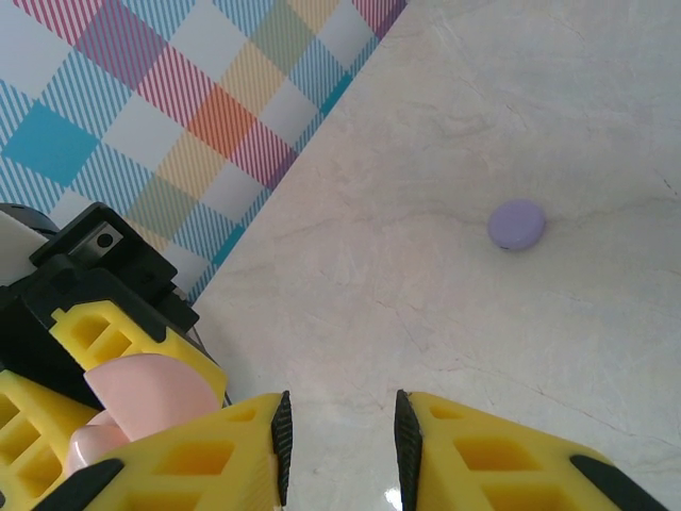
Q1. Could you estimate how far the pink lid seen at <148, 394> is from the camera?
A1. 0.108 meters

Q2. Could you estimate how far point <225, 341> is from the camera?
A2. 0.620 meters

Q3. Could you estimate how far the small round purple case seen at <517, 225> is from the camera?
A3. 0.375 meters

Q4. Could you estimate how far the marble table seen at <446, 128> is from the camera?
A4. 0.518 meters

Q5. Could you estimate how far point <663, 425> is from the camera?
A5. 0.268 meters

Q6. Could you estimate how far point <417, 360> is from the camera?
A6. 0.402 meters

